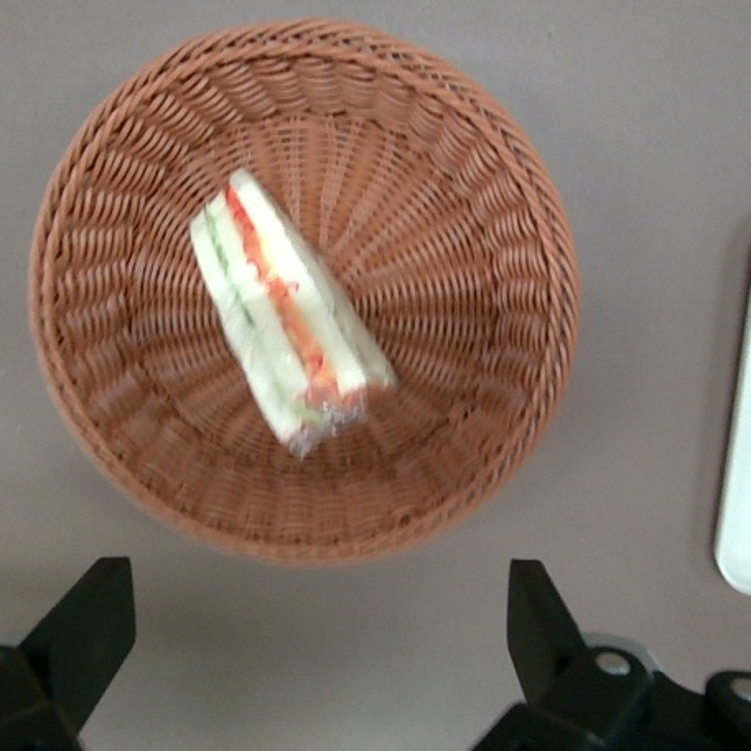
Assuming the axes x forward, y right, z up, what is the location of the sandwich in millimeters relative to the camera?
[290, -41, 17]

